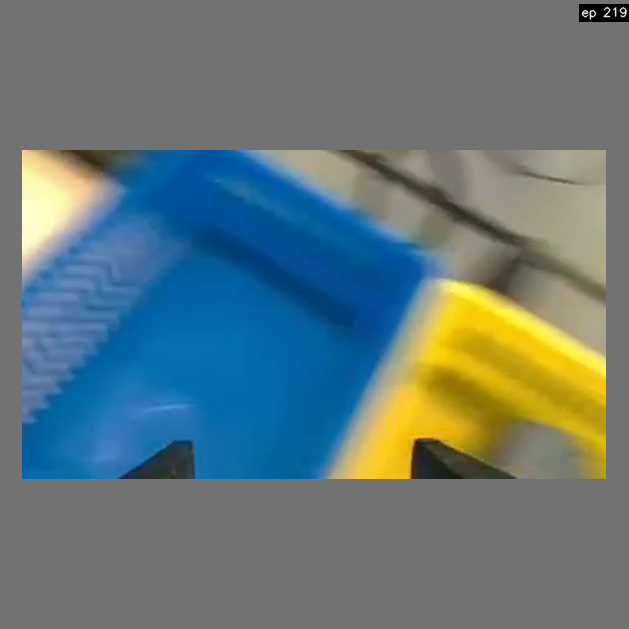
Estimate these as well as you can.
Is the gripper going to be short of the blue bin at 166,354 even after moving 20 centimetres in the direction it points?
nope
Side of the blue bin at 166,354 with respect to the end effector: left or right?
left
